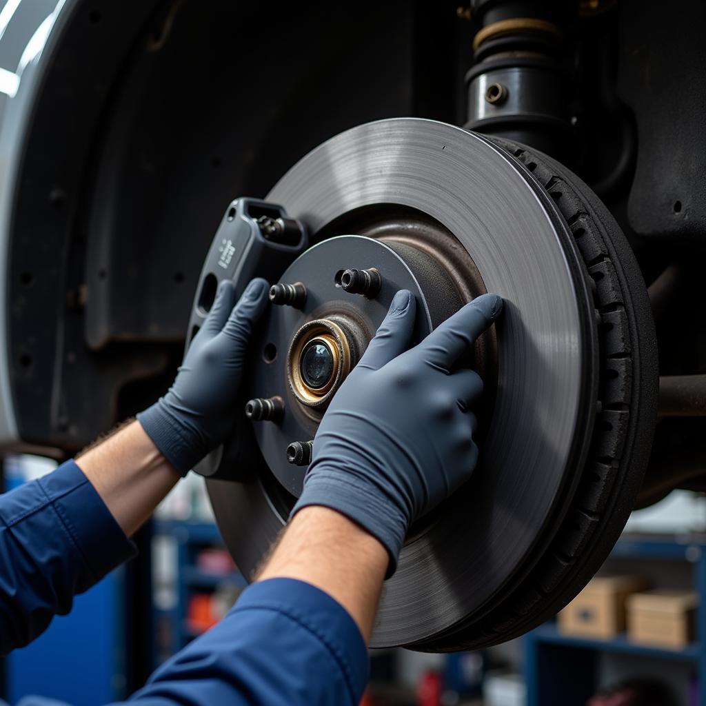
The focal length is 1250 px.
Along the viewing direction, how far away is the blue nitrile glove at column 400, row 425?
91.3 cm.
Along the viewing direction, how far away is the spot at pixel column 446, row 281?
99.2 cm.
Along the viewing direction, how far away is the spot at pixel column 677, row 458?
117.6 cm.
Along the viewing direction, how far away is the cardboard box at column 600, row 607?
304.4 cm.
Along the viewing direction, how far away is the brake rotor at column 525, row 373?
92.0 cm.
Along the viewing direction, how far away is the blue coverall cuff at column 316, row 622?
80.4 cm.
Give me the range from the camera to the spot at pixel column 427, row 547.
98.1 cm.
